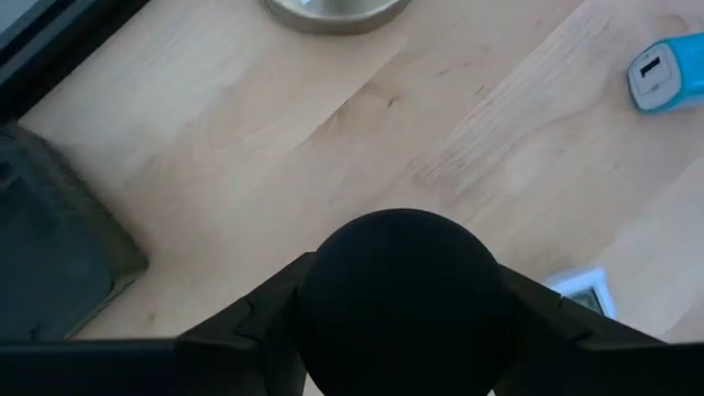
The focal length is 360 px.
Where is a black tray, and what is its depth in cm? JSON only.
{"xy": [44, 252], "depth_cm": 17.3}
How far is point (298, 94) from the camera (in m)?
0.179
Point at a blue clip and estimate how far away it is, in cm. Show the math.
Location: (666, 72)
Edge pixels: (662, 38), (672, 109)
Apparent span = sqrt((672 - 662)^2 + (109 - 38)^2) = 72 px
True span ≈ 3.1 cm
Depth = focal length * true span / apparent span = 360 * 3.1 / 72 = 15.5 cm
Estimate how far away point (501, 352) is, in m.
0.071
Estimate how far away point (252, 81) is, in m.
0.180
